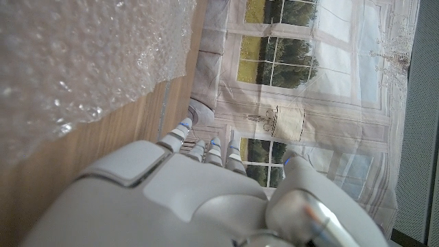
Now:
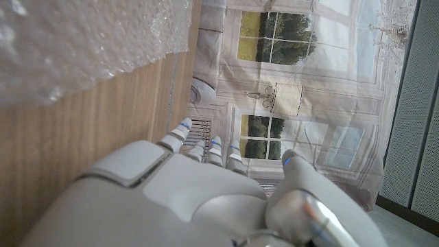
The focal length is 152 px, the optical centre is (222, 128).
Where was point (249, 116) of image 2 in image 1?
[248, 140]
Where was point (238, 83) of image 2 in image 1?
[237, 105]
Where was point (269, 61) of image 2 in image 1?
[269, 84]
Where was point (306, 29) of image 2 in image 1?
[307, 53]
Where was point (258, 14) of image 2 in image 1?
[258, 39]
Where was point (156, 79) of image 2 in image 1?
[139, 104]
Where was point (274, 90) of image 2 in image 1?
[275, 114]
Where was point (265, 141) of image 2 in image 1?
[266, 167]
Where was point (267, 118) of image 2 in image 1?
[268, 142]
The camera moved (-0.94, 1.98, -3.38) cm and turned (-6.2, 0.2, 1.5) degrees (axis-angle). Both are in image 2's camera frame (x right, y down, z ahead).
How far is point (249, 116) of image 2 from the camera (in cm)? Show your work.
In image 1: (248, 140)
Lens distortion: small
With the camera's turn undone = (248, 140) rotated by (6.2, -0.2, -1.5) degrees = (247, 123)
Disparity in y = 123 − 116 = 7 px, too small to triangulate
Depth by eye ≈ 61.7 cm
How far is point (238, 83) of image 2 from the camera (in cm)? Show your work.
In image 1: (237, 105)
Lens distortion: small
With the camera's turn undone = (237, 105) rotated by (6.2, -0.2, -1.5) degrees = (236, 87)
Disparity in y = 87 − 83 = 4 px, too small to triangulate
Depth by eye ≈ 59.1 cm
